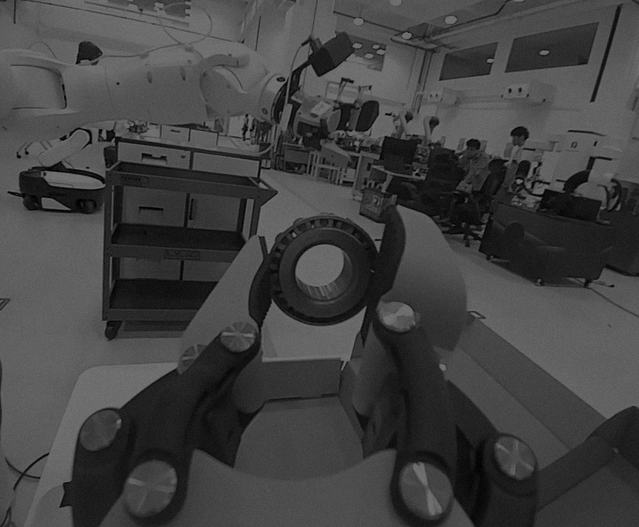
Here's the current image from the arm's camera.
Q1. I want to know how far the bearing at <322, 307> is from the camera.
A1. The camera is 0.12 meters from the bearing at <322, 307>.

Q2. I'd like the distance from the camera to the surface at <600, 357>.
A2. The camera is 2.18 meters from the surface at <600, 357>.

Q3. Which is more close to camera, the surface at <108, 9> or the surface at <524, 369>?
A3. Looks like the surface at <524, 369>.

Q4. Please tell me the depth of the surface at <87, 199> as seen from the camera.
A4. 2.82 meters.

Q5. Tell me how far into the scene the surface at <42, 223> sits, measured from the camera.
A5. It's 2.54 meters away.

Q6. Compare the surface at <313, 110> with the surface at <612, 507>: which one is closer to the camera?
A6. It looks like the surface at <612, 507> is nearer.

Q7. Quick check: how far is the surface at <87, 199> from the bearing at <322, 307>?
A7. I get 3.34 meters.

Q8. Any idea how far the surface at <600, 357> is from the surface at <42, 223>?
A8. About 3.81 meters apart.

